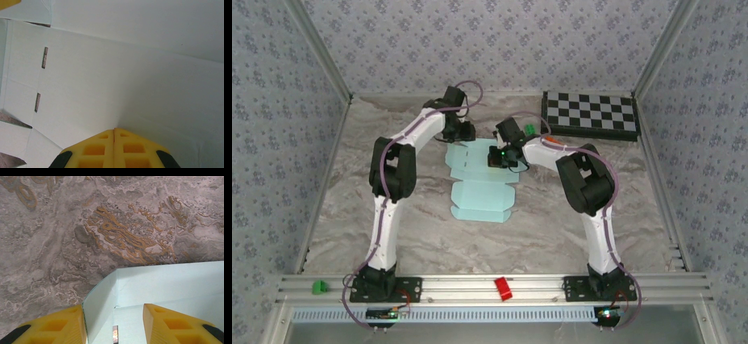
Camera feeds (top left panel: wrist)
> What's the distance from my viewpoint to the surface at (46, 100)?
a) 18.5 cm
b) 12.8 cm
c) 26.7 cm
b) 12.8 cm
> Find the distance between the surface at (121, 72) and the camera.
a) 5.7 cm
b) 9.2 cm
c) 24.6 cm
d) 15.1 cm
b) 9.2 cm
> The flat card at (122, 70) — depth?
a) 32.9 cm
b) 9.2 cm
c) 17.4 cm
b) 9.2 cm
